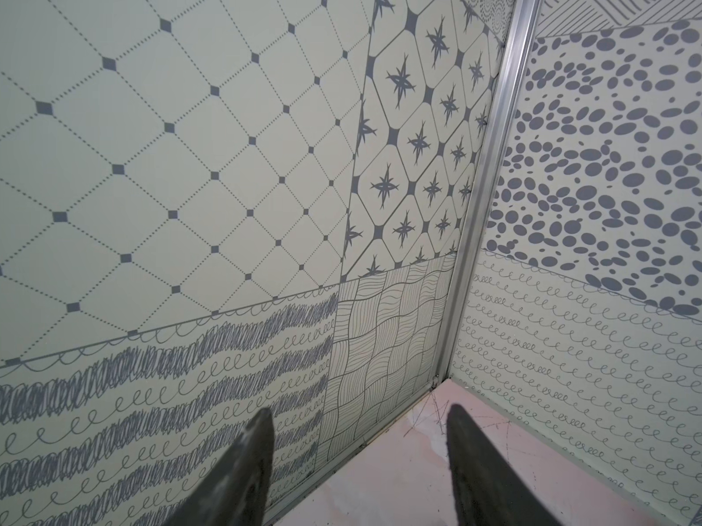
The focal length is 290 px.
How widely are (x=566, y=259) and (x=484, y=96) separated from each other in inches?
11.32

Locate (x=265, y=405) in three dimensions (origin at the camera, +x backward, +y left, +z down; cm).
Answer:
(-34.2, 9.6, 15.0)

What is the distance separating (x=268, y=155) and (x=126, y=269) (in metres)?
0.131

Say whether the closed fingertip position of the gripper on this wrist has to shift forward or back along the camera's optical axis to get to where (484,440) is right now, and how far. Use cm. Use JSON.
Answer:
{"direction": "back", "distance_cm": 2.0}

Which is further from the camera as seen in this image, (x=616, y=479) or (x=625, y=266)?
(x=616, y=479)

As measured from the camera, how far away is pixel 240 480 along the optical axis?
71 millimetres

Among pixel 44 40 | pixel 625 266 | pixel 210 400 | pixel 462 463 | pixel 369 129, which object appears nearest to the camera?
pixel 462 463

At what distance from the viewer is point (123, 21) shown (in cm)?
17.1

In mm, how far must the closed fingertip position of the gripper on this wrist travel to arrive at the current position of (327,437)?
411

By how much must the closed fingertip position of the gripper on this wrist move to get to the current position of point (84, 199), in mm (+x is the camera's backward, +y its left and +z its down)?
(-87, 165, -84)

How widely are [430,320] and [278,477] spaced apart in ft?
1.173

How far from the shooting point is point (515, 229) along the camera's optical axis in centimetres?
52.9

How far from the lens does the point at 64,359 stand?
202 millimetres

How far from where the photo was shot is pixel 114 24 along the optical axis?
0.169 m

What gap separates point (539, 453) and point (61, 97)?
67.8 centimetres

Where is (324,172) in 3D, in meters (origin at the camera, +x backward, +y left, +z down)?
(-0.299, 0.026, -0.087)

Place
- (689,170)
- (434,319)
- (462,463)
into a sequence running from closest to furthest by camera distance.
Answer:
1. (462,463)
2. (689,170)
3. (434,319)

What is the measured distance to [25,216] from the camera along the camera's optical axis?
0.170 metres

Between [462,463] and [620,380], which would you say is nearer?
[462,463]

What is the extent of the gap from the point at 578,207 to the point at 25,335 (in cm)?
63.3

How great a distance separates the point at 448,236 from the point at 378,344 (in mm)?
226

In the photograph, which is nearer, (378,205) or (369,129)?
(369,129)

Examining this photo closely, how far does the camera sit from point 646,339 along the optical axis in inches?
16.42

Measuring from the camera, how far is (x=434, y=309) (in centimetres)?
59.1

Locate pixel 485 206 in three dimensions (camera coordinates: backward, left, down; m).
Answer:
(-0.545, -0.254, -0.101)

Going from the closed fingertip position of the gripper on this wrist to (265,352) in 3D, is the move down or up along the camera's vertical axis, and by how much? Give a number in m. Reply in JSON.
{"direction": "down", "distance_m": 0.040}

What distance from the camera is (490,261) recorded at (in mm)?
571
